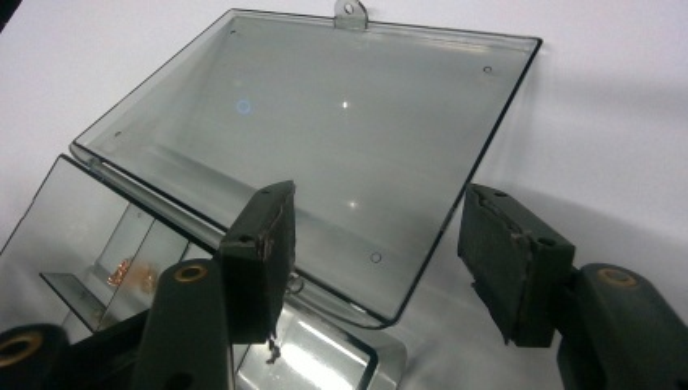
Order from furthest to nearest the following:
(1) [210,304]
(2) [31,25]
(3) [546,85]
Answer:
(2) [31,25] > (3) [546,85] > (1) [210,304]

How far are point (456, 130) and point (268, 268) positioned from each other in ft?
0.333

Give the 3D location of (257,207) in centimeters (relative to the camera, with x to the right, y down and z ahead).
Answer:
(-2.1, 0.3, 8.7)

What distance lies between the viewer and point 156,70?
0.789 ft

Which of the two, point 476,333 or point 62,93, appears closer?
point 476,333

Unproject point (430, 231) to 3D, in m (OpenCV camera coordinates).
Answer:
(0.034, 0.014, 0.134)

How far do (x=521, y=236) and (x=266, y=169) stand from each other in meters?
0.129

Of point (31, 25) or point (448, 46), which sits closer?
point (448, 46)

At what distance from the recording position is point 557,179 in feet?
0.404

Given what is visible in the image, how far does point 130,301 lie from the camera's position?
178 millimetres

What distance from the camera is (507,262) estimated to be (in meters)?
0.076

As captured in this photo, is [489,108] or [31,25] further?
[31,25]

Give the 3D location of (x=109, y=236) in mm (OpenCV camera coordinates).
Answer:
(-136, 24, 204)

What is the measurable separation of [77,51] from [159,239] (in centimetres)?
22.9

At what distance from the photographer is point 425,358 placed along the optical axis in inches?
4.76

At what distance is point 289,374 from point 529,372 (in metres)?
0.085

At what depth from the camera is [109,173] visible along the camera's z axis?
0.493 ft

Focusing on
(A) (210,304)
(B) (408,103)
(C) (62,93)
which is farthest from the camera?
(C) (62,93)

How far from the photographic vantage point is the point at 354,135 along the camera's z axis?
0.531 ft

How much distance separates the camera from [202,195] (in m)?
0.186

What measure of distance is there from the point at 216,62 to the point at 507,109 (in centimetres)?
17.2

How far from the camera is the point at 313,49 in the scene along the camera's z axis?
189 millimetres

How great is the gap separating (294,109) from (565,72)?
120mm
